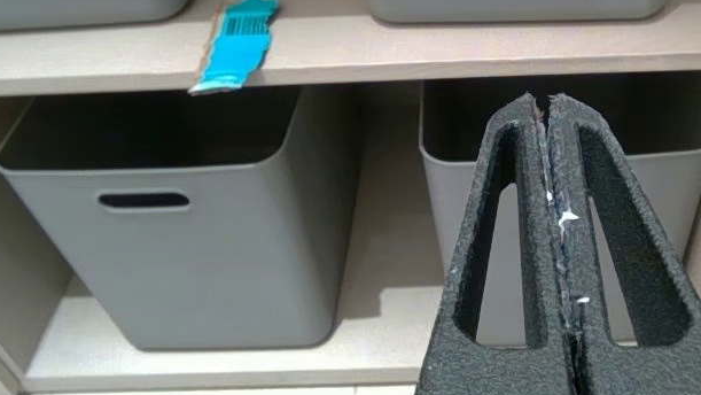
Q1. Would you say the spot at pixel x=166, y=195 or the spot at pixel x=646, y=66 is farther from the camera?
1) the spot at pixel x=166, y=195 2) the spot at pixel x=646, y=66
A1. 1

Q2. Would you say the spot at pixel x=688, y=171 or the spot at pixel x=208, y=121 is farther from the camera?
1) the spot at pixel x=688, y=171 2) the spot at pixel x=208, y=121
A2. 2

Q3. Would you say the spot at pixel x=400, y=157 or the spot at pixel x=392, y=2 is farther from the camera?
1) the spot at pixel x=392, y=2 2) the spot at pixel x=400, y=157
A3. 2

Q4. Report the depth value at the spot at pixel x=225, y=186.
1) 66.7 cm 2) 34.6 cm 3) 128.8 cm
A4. 1

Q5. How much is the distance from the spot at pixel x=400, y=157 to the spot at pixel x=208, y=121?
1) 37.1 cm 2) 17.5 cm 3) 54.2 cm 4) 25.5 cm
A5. 4

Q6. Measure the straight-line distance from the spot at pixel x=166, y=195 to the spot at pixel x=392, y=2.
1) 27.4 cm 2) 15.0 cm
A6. 1

